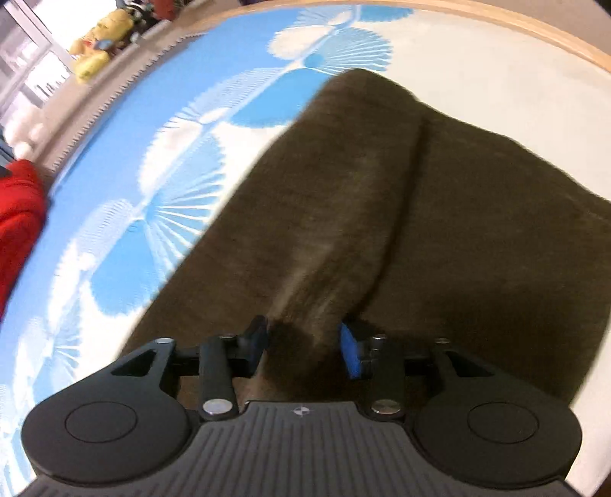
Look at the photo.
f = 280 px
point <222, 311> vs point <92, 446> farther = point <222, 311>
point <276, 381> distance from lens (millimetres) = 135
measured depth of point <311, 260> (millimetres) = 148
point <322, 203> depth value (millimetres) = 159
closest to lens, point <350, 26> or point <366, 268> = point <366, 268>
